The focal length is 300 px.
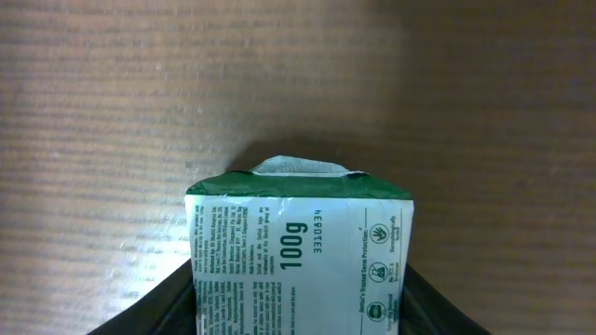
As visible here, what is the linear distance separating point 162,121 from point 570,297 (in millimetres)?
144

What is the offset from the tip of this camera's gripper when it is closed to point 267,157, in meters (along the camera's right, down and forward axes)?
(-0.009, -0.038, 0.004)

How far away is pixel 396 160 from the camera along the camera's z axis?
97mm

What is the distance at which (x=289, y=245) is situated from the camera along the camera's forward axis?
68 mm

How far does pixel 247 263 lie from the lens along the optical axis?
68mm

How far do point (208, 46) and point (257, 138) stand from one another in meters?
0.034

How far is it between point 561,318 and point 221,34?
0.143 m

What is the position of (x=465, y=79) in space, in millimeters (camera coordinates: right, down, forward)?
(53, -27, 94)

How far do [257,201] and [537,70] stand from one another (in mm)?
96

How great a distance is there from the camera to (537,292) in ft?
0.318

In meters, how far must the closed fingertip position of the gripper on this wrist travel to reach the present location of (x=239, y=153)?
0.043

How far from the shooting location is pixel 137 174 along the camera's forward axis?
101 mm

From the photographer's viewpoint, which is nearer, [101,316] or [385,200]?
[385,200]

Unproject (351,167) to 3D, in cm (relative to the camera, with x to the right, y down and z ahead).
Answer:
(1.8, 0.1, 9.7)

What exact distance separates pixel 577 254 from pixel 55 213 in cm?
17.4

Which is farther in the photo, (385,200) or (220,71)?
(220,71)

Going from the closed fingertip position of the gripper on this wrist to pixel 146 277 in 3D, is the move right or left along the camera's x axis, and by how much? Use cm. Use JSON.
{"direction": "left", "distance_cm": 5.1}

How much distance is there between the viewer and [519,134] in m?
0.094

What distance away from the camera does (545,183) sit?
9.5 centimetres

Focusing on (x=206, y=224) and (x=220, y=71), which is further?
(x=220, y=71)

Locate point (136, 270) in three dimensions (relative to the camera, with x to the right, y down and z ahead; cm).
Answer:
(-5.5, 3.6, 10.3)

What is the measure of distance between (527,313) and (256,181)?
0.098 m

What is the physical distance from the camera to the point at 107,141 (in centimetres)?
10.1

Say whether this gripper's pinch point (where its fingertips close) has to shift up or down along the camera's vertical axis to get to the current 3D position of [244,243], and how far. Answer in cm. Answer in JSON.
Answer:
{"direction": "up", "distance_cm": 1.7}

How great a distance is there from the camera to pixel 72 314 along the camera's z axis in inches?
4.14
